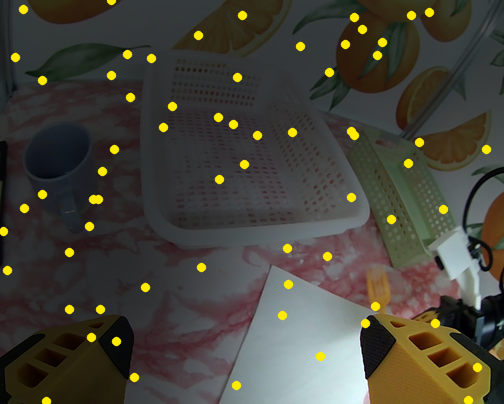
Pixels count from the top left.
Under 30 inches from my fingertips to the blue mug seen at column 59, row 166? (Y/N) Y
